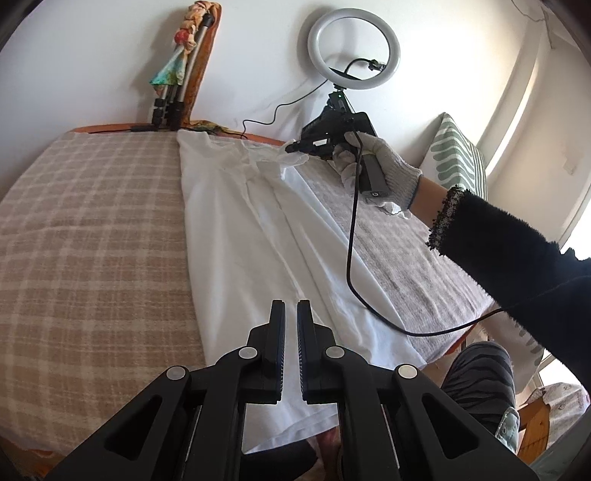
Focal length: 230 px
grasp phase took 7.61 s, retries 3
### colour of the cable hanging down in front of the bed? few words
Black

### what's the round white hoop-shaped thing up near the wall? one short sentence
It's a ring light.

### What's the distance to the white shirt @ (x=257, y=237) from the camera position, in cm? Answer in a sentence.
I'd estimate 27.1 cm.

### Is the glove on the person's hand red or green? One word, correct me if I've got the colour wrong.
Grey

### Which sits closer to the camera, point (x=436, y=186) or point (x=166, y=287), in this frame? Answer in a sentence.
It looks like point (x=166, y=287) is nearer.

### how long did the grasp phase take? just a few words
7.61 s

